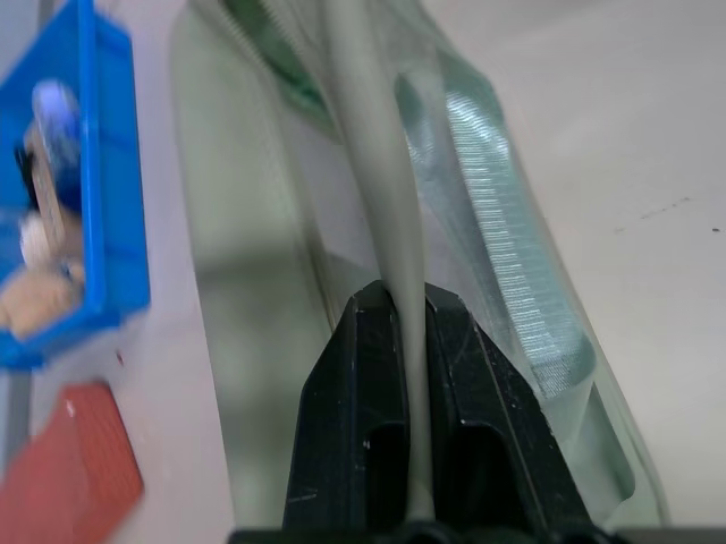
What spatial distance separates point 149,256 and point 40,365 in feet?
0.610

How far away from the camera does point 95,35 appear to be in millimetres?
459

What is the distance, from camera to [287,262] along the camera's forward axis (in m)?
0.109

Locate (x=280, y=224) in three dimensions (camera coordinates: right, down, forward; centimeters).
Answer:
(-2.0, -1.2, 11.2)

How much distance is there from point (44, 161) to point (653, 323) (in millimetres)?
558

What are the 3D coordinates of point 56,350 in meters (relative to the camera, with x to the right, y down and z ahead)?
(-0.300, 0.075, 0.435)

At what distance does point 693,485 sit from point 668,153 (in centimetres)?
14.2

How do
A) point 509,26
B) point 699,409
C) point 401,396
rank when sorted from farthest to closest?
point 509,26
point 699,409
point 401,396

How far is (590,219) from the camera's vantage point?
21.3 cm

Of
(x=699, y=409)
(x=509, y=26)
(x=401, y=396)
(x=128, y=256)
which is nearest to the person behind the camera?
(x=401, y=396)

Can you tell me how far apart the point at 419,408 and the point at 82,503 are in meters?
0.388

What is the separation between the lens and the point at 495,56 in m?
0.253

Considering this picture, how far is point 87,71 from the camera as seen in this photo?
1.412 feet

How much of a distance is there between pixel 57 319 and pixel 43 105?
0.874 ft

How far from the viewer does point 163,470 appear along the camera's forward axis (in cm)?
35.8

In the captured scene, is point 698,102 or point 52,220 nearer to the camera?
point 698,102

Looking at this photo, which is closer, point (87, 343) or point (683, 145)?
point (683, 145)

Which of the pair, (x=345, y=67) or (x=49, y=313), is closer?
(x=345, y=67)

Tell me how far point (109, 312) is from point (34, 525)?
0.643 ft

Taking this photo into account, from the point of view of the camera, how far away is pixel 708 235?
189mm

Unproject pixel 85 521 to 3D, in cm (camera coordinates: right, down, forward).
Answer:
(-21.5, 19.4, 34.5)

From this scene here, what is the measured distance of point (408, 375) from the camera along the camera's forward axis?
71 millimetres

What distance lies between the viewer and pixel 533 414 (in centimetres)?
6.1
